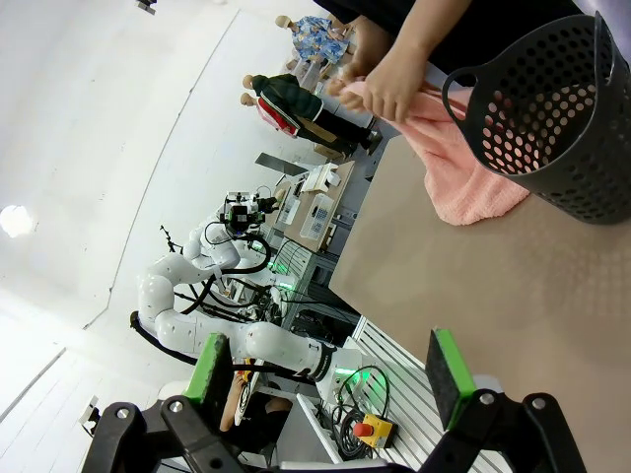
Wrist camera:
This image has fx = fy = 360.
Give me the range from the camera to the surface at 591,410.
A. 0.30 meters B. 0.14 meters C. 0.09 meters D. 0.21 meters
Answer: A
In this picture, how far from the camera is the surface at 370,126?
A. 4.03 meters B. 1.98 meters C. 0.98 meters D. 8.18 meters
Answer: A
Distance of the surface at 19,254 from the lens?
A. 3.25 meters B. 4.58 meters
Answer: A
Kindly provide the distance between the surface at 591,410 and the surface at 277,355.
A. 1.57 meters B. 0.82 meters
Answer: B
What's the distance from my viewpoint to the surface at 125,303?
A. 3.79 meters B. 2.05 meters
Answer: A
